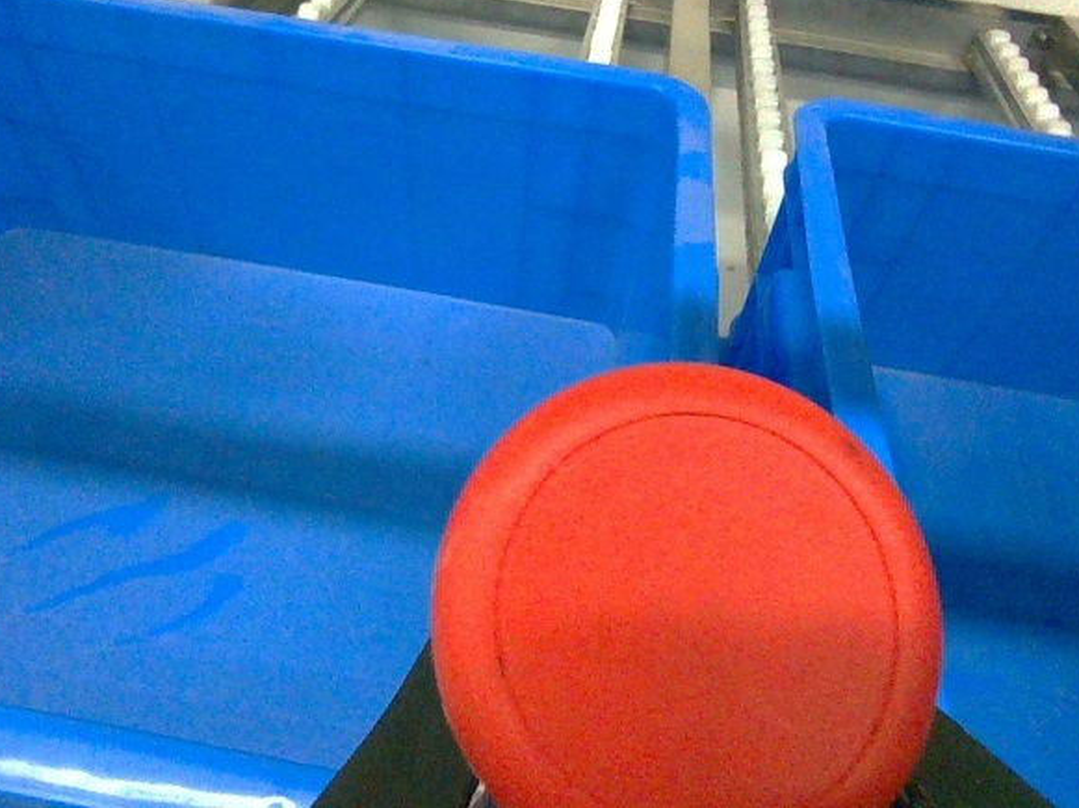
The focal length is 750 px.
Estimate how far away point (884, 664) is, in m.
0.063
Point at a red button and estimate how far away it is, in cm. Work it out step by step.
Pixel: (688, 591)
Opposite edges: (435, 585), (936, 585)
Size in the image = 936 − 435 = 501 px
True size ≈ 4.4 cm
Distance from the camera = focal length × true size ÷ size in the image = 750 × 4.4 ÷ 501 = 6.6 cm
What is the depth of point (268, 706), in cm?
30.0
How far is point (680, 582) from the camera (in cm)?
6.4
